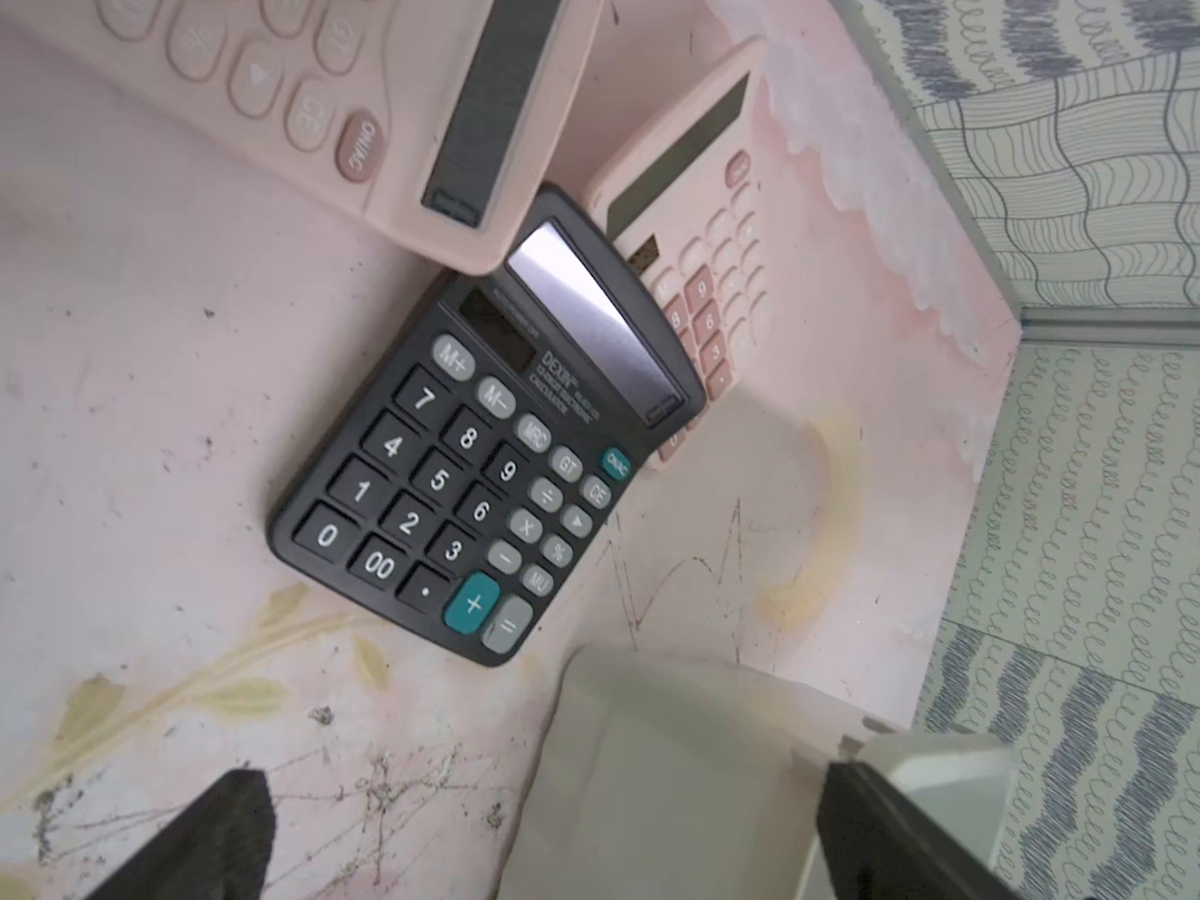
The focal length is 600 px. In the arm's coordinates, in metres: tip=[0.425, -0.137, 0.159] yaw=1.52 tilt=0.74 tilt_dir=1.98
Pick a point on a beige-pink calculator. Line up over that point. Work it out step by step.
Beige-pink calculator: at (382, 66)
Spot straight below the gripper: (282, 568)
Offset right in the image: about 0.028 m
Offset up in the image: about 0.141 m
Image right, in the arm's axes = (cos(yaw), sin(yaw)) = (cos(1.52), sin(1.52)) = (0.051, 0.999)
Image up, in the arm's axes = (-sin(yaw), cos(yaw)) = (-0.999, 0.051)
Move = offset right * image right + offset up * image up = 0.028 * (0.051, 0.999) + 0.141 * (-0.999, 0.051) = (-0.139, 0.035) m
Target = tip + move = (0.425, -0.137) + (-0.139, 0.035) = (0.286, -0.102) m
Distance to move = sqrt((-0.139)^2 + 0.035^2) = 0.143 m
Already lined up (within 0.02 m)? 0.143 >= 0.02, so no
